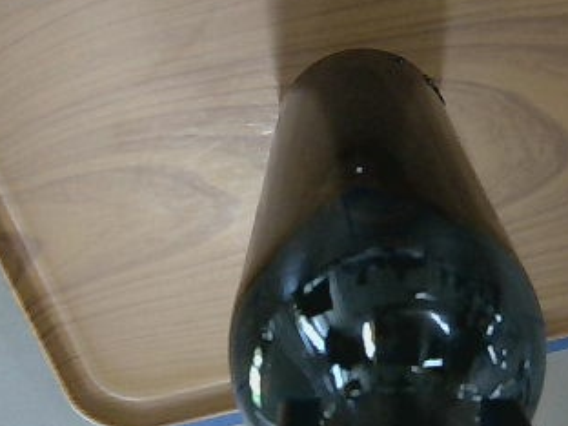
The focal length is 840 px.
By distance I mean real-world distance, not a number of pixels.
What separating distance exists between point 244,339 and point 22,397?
271 millimetres

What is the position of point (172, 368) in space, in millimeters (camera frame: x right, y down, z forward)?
(-53, 74, 416)

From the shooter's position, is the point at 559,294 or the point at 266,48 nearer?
the point at 266,48

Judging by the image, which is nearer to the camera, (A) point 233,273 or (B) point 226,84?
(B) point 226,84

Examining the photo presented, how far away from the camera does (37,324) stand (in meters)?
0.397

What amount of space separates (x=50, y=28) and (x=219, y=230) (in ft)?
0.365

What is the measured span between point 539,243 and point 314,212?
0.213 m

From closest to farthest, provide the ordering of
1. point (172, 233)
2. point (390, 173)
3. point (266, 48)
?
1. point (390, 173)
2. point (266, 48)
3. point (172, 233)

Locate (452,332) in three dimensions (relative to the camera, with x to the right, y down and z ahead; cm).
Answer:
(3.4, 2.4, 16.9)

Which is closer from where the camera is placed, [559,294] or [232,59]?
[232,59]

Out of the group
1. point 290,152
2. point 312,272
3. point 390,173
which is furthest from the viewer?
point 290,152

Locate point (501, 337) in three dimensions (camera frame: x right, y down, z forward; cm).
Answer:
(4.5, 2.6, 17.5)

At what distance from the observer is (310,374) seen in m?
0.175

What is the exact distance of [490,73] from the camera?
33.9 centimetres

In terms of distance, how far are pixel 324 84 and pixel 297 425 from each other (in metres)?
0.175

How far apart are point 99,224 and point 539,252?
0.198 meters

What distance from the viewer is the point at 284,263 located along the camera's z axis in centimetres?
18.9

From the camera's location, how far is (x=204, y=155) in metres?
0.357

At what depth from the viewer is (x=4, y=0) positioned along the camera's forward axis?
0.321 m

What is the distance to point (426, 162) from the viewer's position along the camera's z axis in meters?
0.221

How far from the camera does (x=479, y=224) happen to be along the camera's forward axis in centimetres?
19.2

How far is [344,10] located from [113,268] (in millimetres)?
156

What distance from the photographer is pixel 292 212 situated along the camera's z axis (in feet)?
0.685
